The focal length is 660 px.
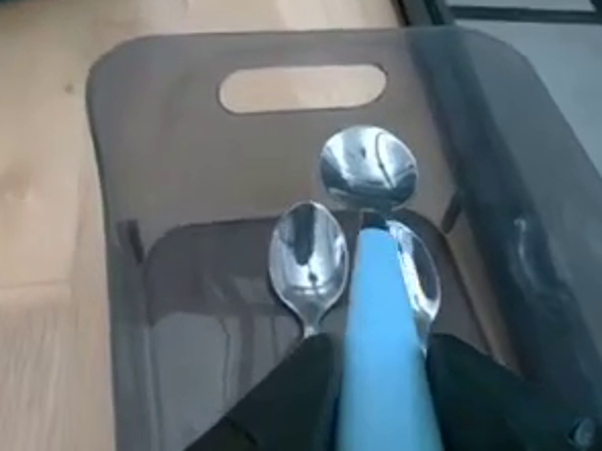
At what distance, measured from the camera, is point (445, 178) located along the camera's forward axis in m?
0.279

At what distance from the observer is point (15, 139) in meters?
0.277

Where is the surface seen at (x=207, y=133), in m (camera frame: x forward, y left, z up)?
(0.289, 0.041, 0.040)

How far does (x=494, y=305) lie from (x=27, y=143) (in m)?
0.198

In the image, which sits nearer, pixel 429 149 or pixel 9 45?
pixel 429 149

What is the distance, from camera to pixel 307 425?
72mm

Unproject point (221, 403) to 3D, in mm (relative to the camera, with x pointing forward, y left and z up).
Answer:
(212, 26, -57)

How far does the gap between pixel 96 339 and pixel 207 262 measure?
48 millimetres

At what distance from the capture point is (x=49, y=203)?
0.848 ft

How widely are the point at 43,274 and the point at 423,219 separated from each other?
144 millimetres

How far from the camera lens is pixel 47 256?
0.243m

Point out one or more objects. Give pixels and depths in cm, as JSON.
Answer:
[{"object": "blue-handled spoon", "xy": [376, 356], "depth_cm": 9.8}]

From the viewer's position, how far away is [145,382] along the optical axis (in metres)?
0.216

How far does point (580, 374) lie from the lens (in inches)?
8.40

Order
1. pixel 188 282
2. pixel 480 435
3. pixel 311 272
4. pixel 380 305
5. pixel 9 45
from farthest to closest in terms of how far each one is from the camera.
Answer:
pixel 9 45 → pixel 188 282 → pixel 311 272 → pixel 380 305 → pixel 480 435

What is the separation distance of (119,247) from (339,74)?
0.142 metres

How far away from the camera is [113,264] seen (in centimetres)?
24.4

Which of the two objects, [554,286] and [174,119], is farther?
[174,119]
